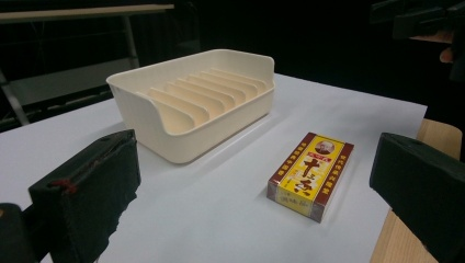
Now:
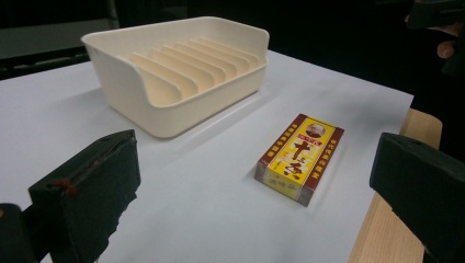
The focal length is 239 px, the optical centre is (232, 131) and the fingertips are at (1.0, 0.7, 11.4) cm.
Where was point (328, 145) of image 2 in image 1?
[338, 160]
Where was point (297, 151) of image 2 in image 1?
[307, 169]
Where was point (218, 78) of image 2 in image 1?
[228, 104]
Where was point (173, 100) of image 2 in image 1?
[187, 128]
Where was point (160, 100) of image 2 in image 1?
[175, 128]
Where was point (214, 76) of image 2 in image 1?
[224, 103]
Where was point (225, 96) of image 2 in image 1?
[236, 121]
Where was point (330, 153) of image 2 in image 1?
[340, 169]
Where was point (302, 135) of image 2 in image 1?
[311, 152]
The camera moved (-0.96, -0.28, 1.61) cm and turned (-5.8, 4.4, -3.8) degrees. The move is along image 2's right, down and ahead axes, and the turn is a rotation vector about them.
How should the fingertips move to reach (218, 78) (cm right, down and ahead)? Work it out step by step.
Same point in image 1: (228, 104)
Lens distortion: small
Without the rotation = (228, 104) rotated by (5.8, -4.4, 3.8) degrees = (212, 78)
Parallax in x = 212 − 218 = -6 px, too small to triangulate
Depth ≈ 31.4 cm
Right of the camera = (x − centre x) × depth / focal length = (218 − 232) × 31.4 / 239 = -1.8 cm
Down from the camera = (y − centre y) × depth / focal length = (78 − 131) × 31.4 / 239 = -7.0 cm
Offset = (right, down, depth) − fingertips = (-1.8, -7.0, 31.4) − (1.0, 0.7, 11.4) = (-2.8, -7.7, 20.0) cm
Between the fingers? no
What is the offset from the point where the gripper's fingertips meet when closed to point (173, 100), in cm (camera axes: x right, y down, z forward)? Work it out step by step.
Same point in image 1: (187, 128)
Lens distortion: small
Without the rotation = (187, 128) rotated by (5.8, -4.4, 3.8) degrees = (168, 100)
Parallax in x = 168 − 173 = -5 px, too small to triangulate
Depth ≈ 27.3 cm
Right of the camera = (x − centre x) × depth / focal length = (173 − 232) × 27.3 / 239 = -6.7 cm
Down from the camera = (y − centre y) × depth / focal length = (100 − 131) × 27.3 / 239 = -3.5 cm
Offset = (right, down, depth) − fingertips = (-6.7, -3.5, 27.3) − (1.0, 0.7, 11.4) = (-7.7, -4.2, 15.9) cm
Between the fingers? no
